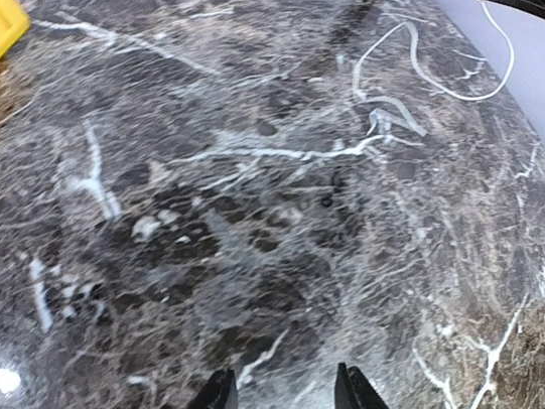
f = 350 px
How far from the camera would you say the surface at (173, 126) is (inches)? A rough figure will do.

9 inches

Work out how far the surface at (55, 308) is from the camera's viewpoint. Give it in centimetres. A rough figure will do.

15 centimetres

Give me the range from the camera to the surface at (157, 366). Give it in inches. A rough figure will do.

6 inches

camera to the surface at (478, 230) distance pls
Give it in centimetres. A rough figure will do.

29 centimetres

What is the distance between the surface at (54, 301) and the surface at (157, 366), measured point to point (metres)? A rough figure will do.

0.06 metres

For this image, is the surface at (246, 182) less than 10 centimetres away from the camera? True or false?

false

